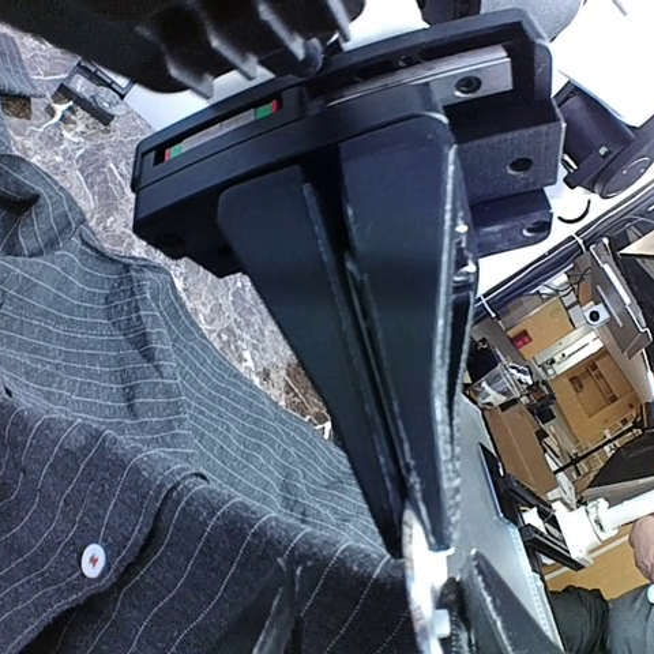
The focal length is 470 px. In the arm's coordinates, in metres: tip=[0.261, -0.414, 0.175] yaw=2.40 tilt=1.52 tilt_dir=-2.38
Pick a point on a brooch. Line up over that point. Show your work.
Brooch: at (429, 594)
Where the gripper would land: (381, 576)
Error right in the picture ≈ -0.004 m
Error up in the picture ≈ -0.012 m
Picture right, in the arm's axes = (cos(yaw), sin(yaw)) = (cos(2.40), sin(2.40)) = (-0.737, 0.675)
Picture up, in the arm's axes = (-sin(yaw), cos(yaw)) = (-0.675, -0.737)
Move = error right · picture right + error up · picture up = -0.004 · (-0.737, 0.675) + (-0.012) · (-0.675, -0.737) = (0.011, 0.006) m
Goal = tip + move = (0.261, -0.414) + (0.011, 0.006) = (0.272, -0.408) m
Length of the move = √(0.011² + 0.006²) = 0.013 m
Lined up before the move (within 0.02 m)? 0.013 < 0.02, so yes
